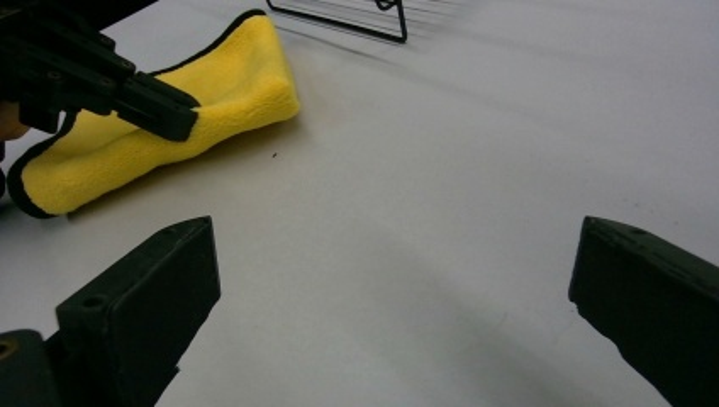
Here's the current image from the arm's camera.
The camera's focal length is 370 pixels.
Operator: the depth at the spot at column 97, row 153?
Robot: 0.237 m
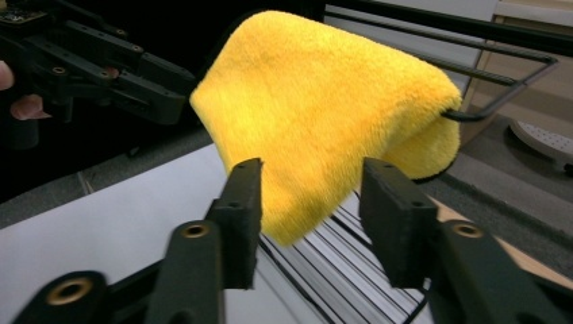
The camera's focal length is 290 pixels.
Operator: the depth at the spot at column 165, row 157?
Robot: 1.511 m
